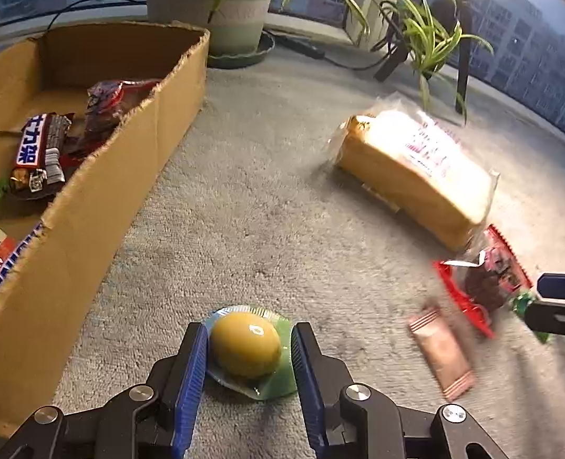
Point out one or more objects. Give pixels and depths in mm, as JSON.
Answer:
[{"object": "chocolate bar", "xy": [40, 152], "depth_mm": 146}, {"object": "cardboard box", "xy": [108, 225], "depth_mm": 121}, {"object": "yellow jelly cup", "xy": [246, 350], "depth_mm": 111}]

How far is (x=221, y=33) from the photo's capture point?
0.884 feet

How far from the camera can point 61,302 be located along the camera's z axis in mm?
91

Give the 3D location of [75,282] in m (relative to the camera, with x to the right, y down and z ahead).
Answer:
(-0.076, 0.019, 0.101)

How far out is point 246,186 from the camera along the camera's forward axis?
0.192 m

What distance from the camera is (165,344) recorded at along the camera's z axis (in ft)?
0.401

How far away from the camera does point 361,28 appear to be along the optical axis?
1.372 ft

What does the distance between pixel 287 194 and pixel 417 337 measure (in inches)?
4.35

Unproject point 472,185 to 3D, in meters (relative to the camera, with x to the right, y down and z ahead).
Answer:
(0.134, -0.032, 0.198)

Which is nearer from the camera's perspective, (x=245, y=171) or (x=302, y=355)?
(x=302, y=355)

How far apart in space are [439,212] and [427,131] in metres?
0.068

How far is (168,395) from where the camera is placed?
0.071 meters

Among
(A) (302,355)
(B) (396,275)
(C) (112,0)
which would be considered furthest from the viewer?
(C) (112,0)

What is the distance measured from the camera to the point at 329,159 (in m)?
0.229

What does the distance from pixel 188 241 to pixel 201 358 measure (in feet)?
0.238

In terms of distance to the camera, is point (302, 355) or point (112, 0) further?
point (112, 0)

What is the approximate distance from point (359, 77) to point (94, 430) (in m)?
0.409

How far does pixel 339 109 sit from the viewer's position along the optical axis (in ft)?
0.935
